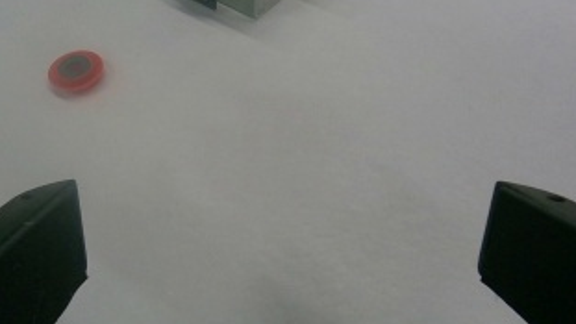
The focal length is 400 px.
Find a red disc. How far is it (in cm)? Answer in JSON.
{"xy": [76, 69], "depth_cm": 21.5}
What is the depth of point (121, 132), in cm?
20.0
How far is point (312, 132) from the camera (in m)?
0.20
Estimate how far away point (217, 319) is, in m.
0.15
